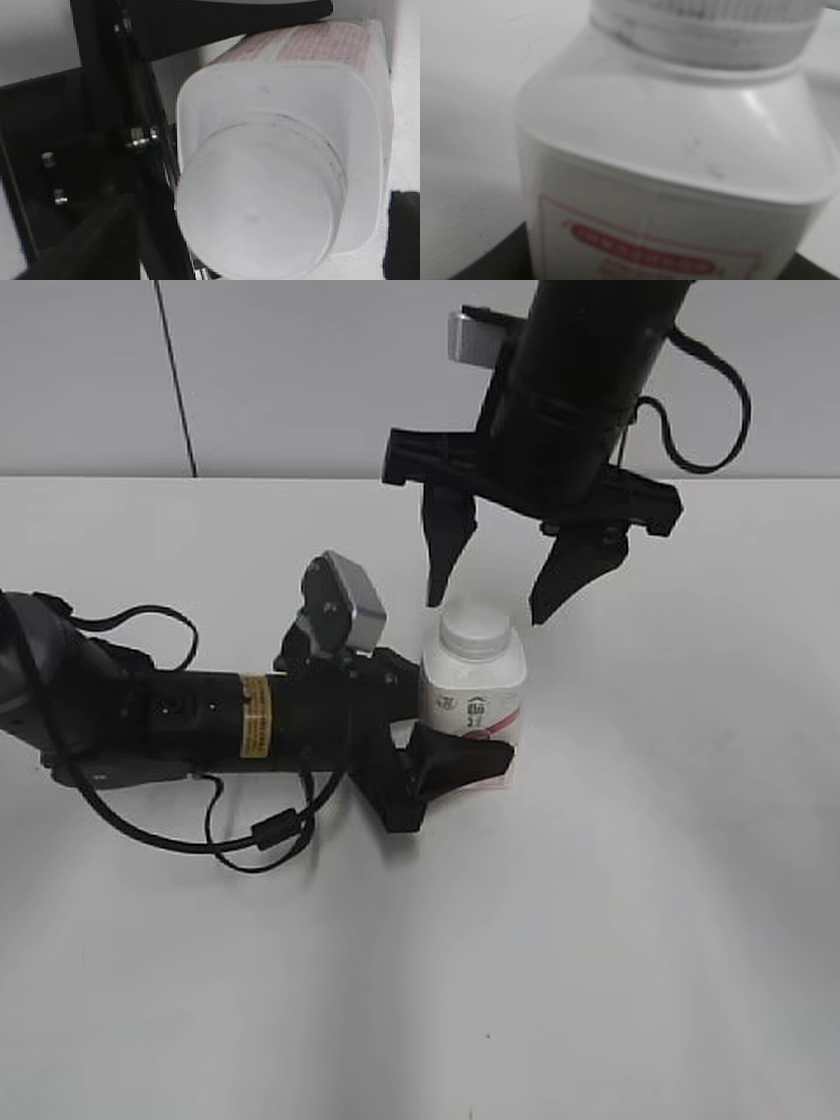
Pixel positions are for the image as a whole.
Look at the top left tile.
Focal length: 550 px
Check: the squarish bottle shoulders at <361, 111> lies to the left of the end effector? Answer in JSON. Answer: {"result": false}
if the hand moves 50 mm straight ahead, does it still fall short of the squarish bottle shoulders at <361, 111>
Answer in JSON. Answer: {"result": false}
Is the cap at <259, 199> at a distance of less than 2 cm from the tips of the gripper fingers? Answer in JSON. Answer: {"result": true}
